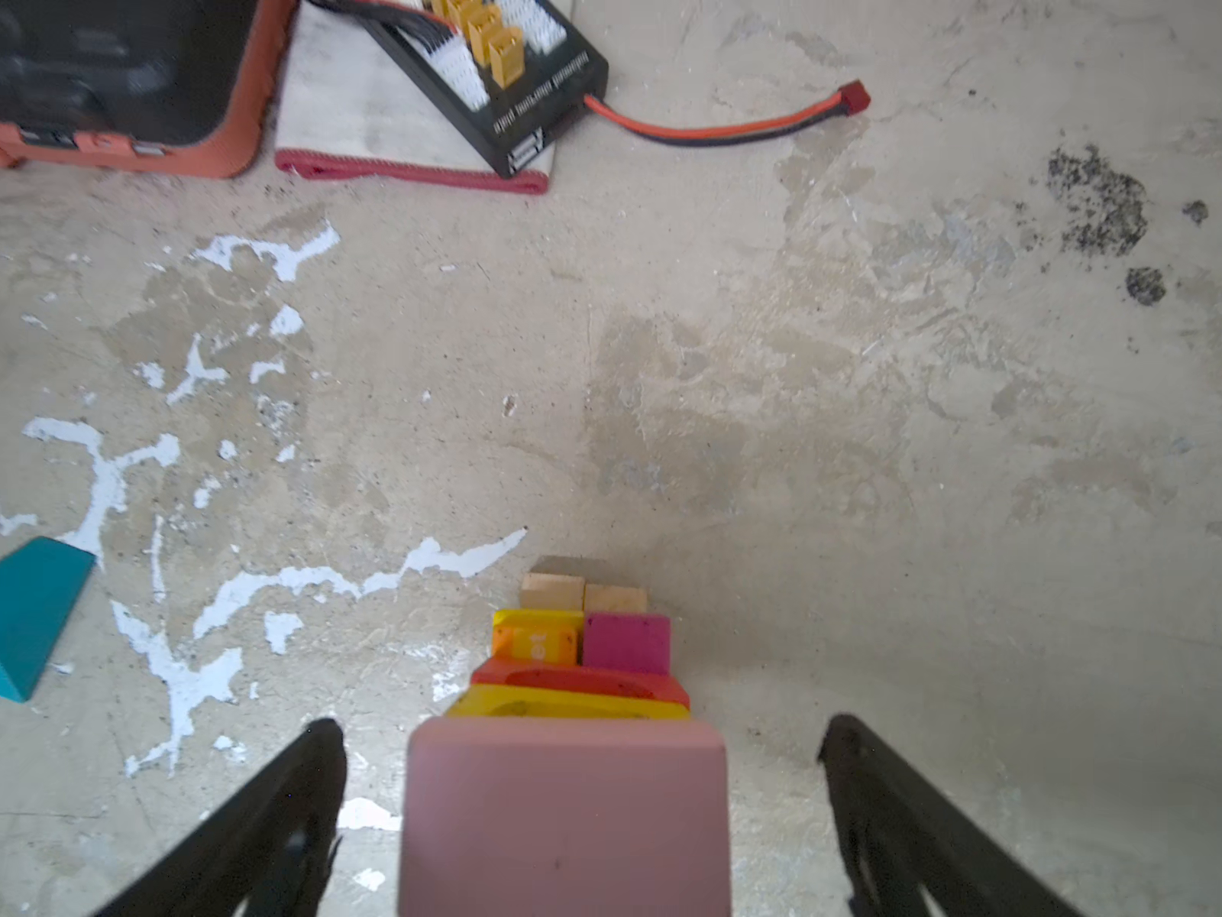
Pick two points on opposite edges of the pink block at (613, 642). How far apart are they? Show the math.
Physical span: about 2.9 cm
Opposite edges: (583, 642), (670, 644)
Span in pixels = sqrt((670 - 583)^2 + (644 - 642)^2) = 87 px
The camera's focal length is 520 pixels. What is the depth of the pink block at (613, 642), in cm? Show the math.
Distance from the camera = focal length * physical span / span in pixels = 520 * 2.9 / 87 = 17.3 cm
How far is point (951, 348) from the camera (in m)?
0.235
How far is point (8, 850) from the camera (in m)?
0.199
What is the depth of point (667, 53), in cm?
26.6
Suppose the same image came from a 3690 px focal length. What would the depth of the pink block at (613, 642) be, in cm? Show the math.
Distance from the camera = focal length * physical span / span in pixels = 3690 * 2.9 / 87 = 123.0 cm
